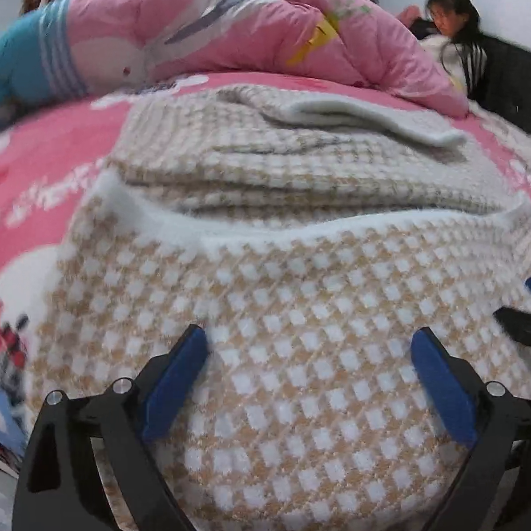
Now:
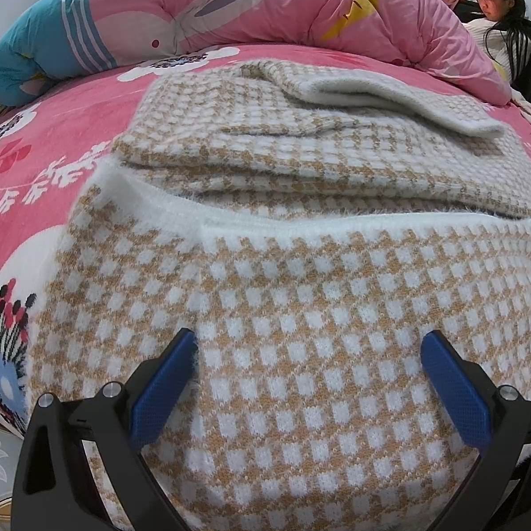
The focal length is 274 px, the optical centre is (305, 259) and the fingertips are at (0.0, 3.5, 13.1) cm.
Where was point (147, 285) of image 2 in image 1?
[152, 294]
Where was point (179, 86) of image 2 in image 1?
[164, 109]
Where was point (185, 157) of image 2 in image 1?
[181, 173]
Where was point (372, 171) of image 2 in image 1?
[358, 181]
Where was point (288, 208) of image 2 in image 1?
[281, 220]
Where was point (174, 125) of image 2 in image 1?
[164, 145]
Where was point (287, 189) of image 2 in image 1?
[280, 202]
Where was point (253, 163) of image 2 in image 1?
[248, 178]
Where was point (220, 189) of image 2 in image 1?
[216, 204]
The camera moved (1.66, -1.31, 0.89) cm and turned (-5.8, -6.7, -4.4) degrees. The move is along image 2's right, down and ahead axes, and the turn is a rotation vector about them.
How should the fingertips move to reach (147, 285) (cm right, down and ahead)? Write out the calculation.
Match in image 1: (152, 294)
Lens distortion: too large to triangulate
Estimated depth ≈ 11.1 cm
Right of the camera ≈ -7.3 cm
Down from the camera ≈ 1.2 cm
Offset = (right, down, depth) − fingertips = (-7.3, 1.2, 11.1) − (0.0, 3.5, 13.1) = (-7.3, -2.3, -2.0) cm
If I closed now, would that point be between the fingertips? no
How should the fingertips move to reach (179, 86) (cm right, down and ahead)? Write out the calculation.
Match in image 1: (164, 109)
Lens distortion: noticeable, but triangulation still works here
Without the rotation = (164, 109) rotated by (5.8, 6.7, 4.4) degrees = (208, 70)
Parallax in x = 208 − 179 = 29 px
Pixels from centre = 208 − 305 = -97 px
Depth = (focal length × move right − pixels from centre × move ahead) ÷ parallax = (274 × 1.66 − (-97) × 0.89) ÷ 29 = (454.84 − (-86.33)) ÷ 29 = 541.17 ÷ 29 = 18.7 cm
Right of the camera ≈ -11.1 cm
Down from the camera ≈ -15.3 cm
Offset = (right, down, depth) − fingertips = (-11.1, -15.3, 18.7) − (0.0, 3.5, 13.1) = (-11.1, -18.8, 5.6) cm
If I closed now, would that point be between the fingertips? no
